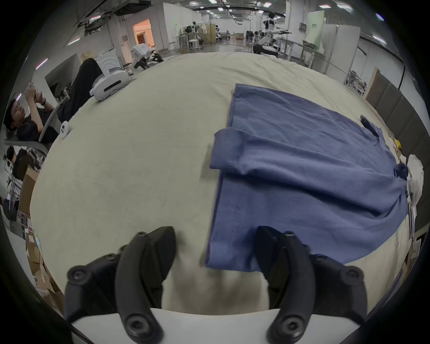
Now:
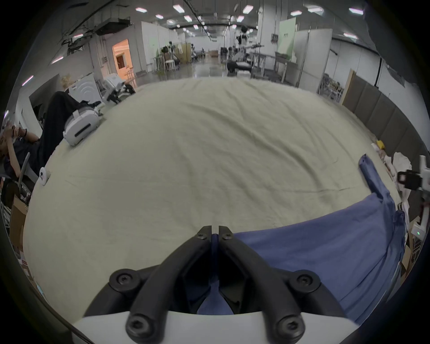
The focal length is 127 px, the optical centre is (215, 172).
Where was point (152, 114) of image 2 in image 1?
[187, 70]
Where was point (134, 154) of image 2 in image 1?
[171, 94]
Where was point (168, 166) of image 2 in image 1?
[215, 100]
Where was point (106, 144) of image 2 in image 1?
[134, 93]
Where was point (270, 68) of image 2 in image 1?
[297, 56]
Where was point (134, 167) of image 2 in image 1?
[171, 102]
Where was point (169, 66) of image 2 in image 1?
[192, 45]
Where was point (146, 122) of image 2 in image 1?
[182, 74]
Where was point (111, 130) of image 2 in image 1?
[140, 84]
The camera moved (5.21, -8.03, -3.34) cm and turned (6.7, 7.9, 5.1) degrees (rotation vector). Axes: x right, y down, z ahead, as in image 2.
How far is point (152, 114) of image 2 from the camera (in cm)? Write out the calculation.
In image 1: (187, 70)
Lens distortion: too large to triangulate
Depth ≈ 36.0 cm
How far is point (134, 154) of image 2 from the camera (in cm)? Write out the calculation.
In image 1: (171, 94)
Lens distortion: too large to triangulate
Depth ≈ 24.6 cm
